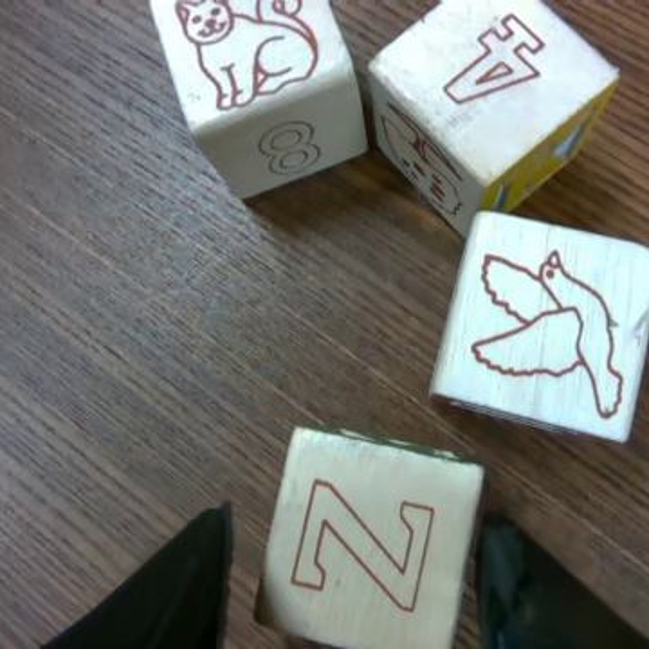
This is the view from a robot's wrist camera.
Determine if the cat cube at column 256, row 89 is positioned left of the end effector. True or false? true
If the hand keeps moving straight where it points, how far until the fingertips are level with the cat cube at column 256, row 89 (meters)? 0.035 m
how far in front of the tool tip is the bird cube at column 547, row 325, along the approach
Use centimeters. 0.9 cm
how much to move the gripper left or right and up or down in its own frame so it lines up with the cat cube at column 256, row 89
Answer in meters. left by 0.017 m and up by 0.066 m
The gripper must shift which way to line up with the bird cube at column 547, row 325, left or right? right
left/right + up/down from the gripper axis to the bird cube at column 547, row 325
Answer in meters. right by 0.029 m and up by 0.034 m
